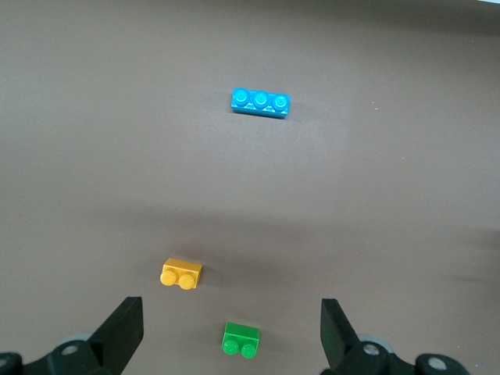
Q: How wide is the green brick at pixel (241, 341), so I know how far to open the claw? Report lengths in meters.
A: Roughly 0.065 meters
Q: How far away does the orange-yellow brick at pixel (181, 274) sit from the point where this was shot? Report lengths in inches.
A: Roughly 20.4 inches
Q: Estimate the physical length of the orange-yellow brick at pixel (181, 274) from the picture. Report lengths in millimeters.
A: Roughly 65 millimeters
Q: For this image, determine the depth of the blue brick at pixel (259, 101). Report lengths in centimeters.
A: Roughly 48.2 centimeters
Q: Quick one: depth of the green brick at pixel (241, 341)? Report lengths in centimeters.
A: Roughly 52.9 centimeters
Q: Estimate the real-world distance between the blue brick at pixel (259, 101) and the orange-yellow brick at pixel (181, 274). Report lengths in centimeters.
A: Roughly 31.7 centimeters
